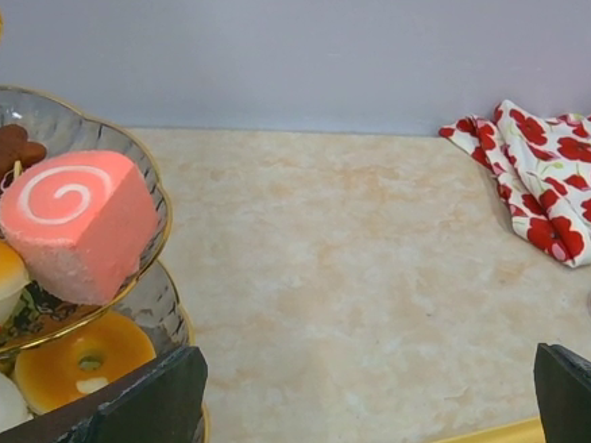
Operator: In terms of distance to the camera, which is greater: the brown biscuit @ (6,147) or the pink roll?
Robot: the brown biscuit
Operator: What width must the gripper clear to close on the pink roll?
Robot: approximately 5.6 cm
